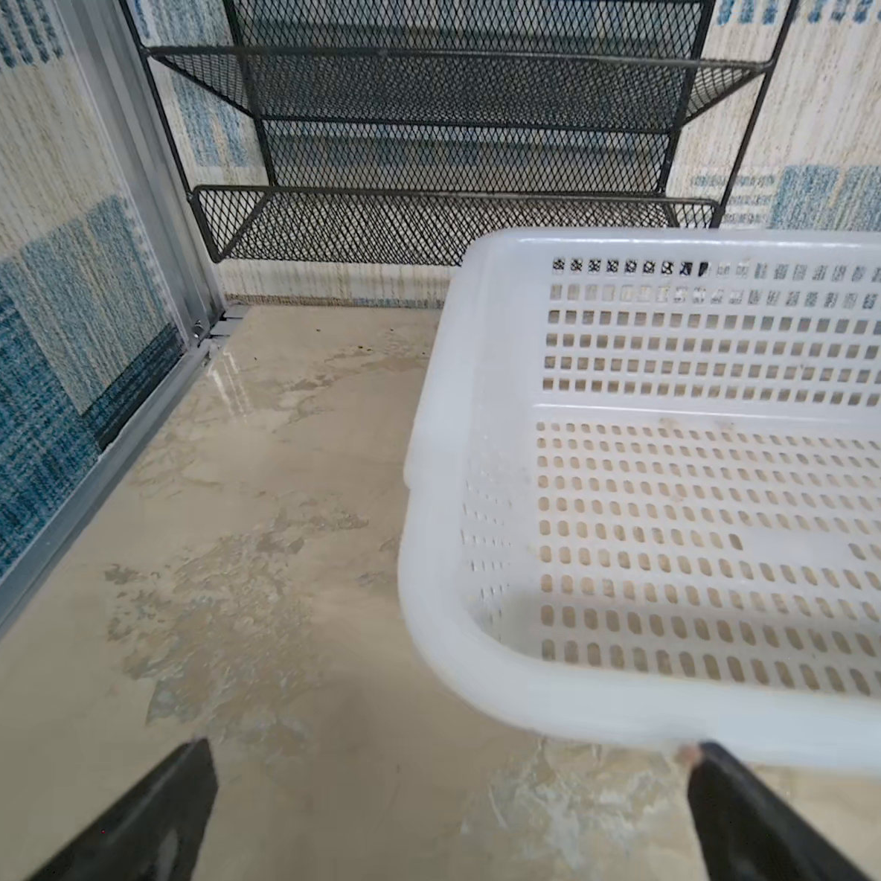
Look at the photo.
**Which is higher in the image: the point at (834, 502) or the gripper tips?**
the point at (834, 502)

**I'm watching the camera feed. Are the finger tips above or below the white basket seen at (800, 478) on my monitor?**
below

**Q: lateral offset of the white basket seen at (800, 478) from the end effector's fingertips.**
8.0 inches to the right

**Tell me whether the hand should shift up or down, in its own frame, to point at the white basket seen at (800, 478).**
down

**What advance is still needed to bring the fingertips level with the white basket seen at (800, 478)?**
7.1 inches

